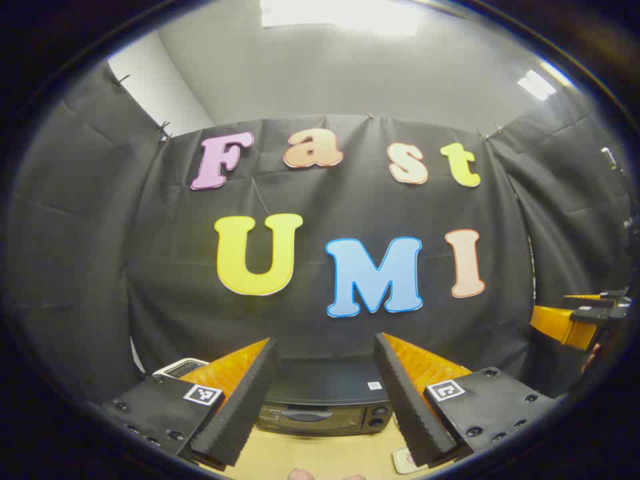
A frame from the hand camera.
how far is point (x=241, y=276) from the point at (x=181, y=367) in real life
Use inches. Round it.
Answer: 18 in
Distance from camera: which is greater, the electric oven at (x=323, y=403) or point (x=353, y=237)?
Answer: Point (x=353, y=237), by depth.
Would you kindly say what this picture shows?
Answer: It is a fisheye view past two gripper jaws towards a small oven on a table, with colourful letters on a black cloth backdrop.
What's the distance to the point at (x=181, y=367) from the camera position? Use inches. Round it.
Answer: Somewhere near 19 in.
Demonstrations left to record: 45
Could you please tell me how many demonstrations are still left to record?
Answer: 45 demonstrations
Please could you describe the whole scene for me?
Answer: A wide, round view looks past a pair of black and orange gripper jaws at a pale table with a dark oven on it. Behind it, black cloth hangs around the work area, with large colourful letters spelling "Fast UMI". A pale ceiling with bright lights is visible above.
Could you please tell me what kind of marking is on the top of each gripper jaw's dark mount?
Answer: Each one has a square black-and-white marker, like a small printed code tag.
